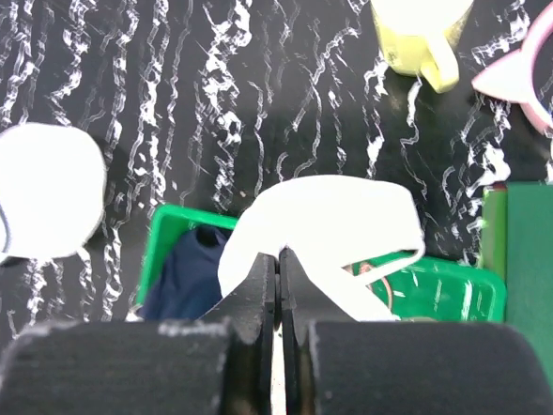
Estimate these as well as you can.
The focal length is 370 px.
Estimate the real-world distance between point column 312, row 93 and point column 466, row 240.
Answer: Best guess: 0.244 m.
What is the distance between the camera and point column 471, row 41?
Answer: Point column 471, row 41 sits about 0.396 m away.
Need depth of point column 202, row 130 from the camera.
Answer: About 0.497 m.
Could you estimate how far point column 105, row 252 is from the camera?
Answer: About 0.531 m from the camera.
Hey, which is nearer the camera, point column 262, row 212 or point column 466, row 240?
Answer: That would be point column 262, row 212.
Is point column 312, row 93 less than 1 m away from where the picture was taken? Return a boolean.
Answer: True
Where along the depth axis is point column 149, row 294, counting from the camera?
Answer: It's roughly 0.394 m from the lens.
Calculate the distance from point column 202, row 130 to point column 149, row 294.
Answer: Close to 0.224 m.
